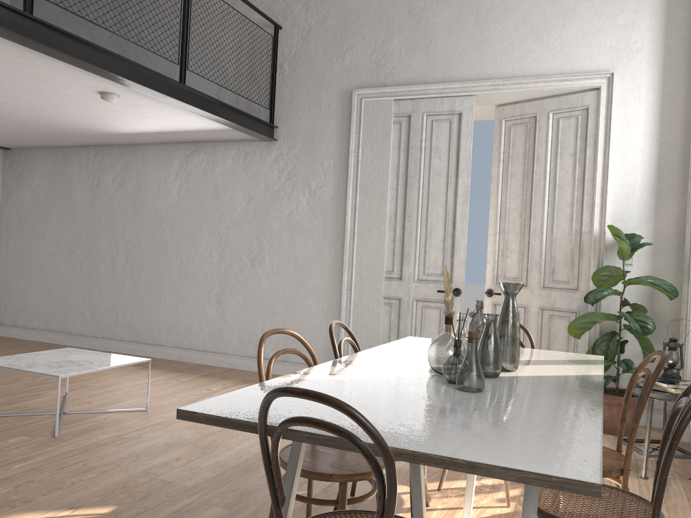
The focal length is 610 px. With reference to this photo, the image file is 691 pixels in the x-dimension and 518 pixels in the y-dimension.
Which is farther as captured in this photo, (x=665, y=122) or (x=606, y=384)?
(x=665, y=122)

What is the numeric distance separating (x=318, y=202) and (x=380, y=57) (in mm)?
1555

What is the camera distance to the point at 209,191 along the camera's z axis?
674 centimetres

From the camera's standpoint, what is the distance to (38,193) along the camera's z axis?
25.5 ft

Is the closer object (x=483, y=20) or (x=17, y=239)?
(x=483, y=20)

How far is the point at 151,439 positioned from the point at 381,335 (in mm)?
2629

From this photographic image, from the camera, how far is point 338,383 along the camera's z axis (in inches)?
85.3

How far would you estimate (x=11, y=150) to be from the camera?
26.2 feet

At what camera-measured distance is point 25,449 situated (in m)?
3.60

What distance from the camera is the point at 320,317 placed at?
6.16m

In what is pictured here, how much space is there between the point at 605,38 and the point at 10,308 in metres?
7.57

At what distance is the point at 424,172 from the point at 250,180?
6.26ft

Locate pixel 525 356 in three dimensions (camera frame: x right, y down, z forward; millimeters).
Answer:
(926, 500, 3118)

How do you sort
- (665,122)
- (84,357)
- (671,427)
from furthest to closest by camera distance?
1. (665,122)
2. (84,357)
3. (671,427)

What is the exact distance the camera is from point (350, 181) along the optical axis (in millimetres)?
6041

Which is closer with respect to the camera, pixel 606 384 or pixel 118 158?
pixel 606 384

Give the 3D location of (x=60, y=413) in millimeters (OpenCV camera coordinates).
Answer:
(-2048, 1113, 4356)

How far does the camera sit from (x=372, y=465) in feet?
4.51

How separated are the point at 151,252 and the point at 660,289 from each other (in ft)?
17.2

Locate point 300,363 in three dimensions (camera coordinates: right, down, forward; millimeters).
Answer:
(-466, 1073, 6246)

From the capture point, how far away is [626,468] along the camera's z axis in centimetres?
239

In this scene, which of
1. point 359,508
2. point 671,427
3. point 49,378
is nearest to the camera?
point 671,427

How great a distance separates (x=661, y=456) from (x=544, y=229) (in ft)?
12.0
